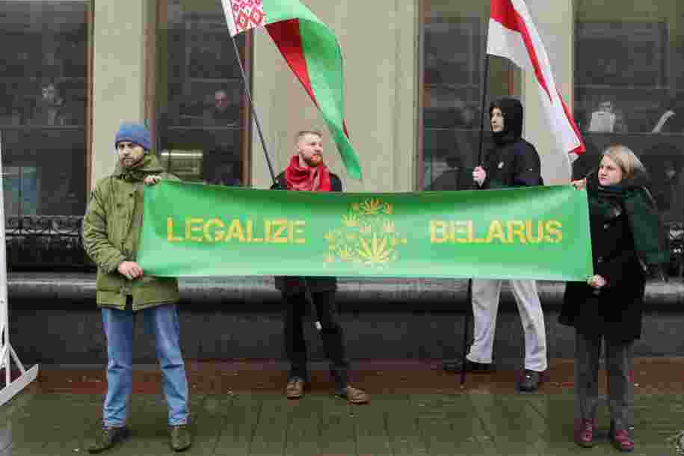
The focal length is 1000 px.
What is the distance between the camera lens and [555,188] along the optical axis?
21.8 ft

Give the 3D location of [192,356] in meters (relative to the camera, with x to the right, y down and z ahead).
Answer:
(-1.34, 1.15, 8.93)

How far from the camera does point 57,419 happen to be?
7.11m

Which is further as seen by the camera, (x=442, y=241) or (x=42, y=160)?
(x=42, y=160)

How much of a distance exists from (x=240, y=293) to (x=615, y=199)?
3.75m

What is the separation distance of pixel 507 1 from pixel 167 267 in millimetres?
3273

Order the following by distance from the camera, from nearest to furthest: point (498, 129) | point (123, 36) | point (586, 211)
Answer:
point (586, 211), point (498, 129), point (123, 36)

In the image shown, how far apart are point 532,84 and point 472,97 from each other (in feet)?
2.00

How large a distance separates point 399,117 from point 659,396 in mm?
3701

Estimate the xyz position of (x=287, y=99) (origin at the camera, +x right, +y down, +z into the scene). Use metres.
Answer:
(-0.53, -1.26, 9.73)

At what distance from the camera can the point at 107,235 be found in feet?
21.2

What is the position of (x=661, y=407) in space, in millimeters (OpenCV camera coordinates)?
(2387, 1344, 7458)

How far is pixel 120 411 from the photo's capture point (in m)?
6.49

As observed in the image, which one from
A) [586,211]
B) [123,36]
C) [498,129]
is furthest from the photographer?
[123,36]

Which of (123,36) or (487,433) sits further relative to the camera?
(123,36)

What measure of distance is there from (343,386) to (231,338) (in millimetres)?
1665

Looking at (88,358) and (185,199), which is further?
(88,358)

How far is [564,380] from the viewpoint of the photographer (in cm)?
833

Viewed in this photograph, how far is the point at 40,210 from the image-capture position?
9896 millimetres

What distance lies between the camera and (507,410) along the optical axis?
24.1 ft

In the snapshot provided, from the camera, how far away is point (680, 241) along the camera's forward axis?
9.70m

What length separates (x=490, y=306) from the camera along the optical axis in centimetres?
833

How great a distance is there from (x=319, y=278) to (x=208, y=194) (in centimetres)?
119
